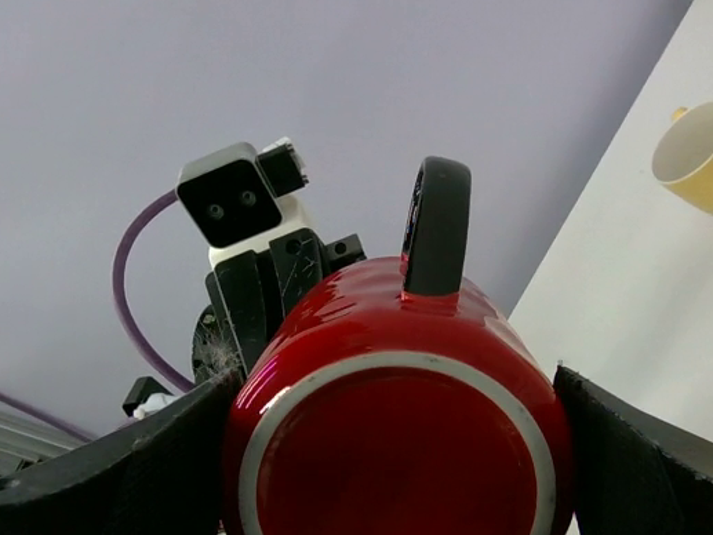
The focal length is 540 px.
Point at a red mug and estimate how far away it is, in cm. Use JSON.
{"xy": [399, 457], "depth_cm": 10.8}
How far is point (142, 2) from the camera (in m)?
0.657
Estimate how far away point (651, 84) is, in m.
0.736
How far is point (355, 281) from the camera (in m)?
0.152
